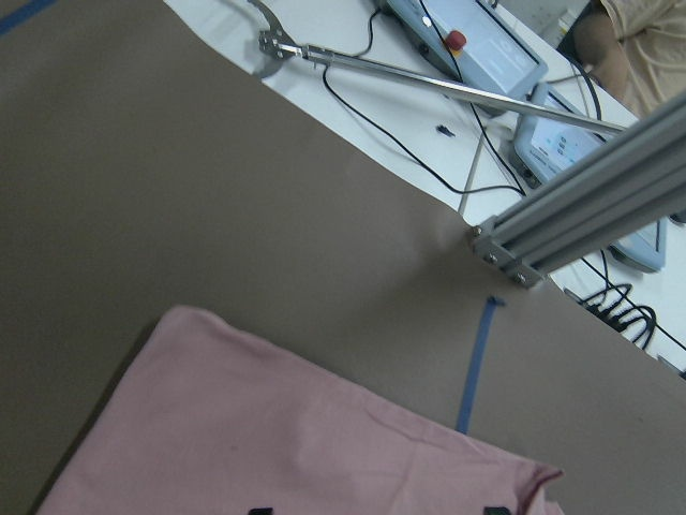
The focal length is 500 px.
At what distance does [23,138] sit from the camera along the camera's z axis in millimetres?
288

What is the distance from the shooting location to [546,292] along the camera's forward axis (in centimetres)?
45.7

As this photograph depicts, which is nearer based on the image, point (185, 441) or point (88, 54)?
point (185, 441)

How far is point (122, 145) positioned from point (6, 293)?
116 mm

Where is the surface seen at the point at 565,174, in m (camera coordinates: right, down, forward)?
(0.161, -0.062, 0.362)

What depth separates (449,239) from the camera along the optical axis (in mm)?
424

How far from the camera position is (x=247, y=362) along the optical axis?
294 mm

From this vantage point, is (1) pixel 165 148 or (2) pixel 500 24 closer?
(1) pixel 165 148

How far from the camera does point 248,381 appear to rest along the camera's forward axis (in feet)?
0.947

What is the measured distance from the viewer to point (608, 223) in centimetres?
36.3

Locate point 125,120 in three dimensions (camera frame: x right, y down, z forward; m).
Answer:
(-0.142, -0.091, 0.325)

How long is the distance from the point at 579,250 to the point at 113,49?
373 mm

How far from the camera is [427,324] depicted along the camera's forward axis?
1.224 ft

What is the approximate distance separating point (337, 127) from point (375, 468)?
391mm

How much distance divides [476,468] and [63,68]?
37.9cm

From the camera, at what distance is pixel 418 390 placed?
34.4 centimetres

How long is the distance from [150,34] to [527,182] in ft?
1.751

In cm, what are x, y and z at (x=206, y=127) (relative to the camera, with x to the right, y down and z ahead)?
(-9.8, -9.5, 35.5)

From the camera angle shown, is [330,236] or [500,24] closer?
[330,236]

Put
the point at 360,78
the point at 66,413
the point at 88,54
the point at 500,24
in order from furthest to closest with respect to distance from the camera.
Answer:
the point at 500,24 > the point at 360,78 > the point at 88,54 > the point at 66,413

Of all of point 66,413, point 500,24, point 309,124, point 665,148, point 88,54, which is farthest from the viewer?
point 500,24

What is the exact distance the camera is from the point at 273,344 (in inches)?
12.09

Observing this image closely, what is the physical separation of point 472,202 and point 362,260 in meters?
0.312
